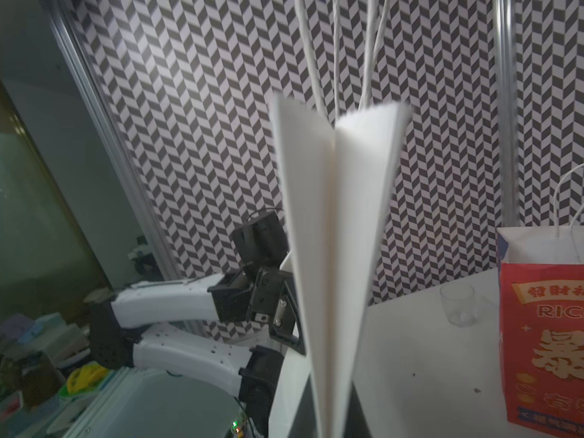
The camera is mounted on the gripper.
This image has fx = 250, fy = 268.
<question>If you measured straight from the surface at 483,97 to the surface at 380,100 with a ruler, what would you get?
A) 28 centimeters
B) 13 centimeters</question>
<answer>A) 28 centimeters</answer>
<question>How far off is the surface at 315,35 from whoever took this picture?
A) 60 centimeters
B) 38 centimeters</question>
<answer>A) 60 centimeters</answer>
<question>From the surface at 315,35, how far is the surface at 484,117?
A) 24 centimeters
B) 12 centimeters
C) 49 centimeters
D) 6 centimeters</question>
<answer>C) 49 centimeters</answer>
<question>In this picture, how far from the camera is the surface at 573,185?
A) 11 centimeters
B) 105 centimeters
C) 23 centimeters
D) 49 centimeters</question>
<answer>D) 49 centimeters</answer>
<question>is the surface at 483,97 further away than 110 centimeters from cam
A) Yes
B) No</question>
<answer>B) No</answer>
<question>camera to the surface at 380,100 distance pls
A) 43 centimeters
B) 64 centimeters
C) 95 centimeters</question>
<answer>B) 64 centimeters</answer>
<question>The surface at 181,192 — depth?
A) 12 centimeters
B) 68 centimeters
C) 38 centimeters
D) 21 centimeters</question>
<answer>B) 68 centimeters</answer>
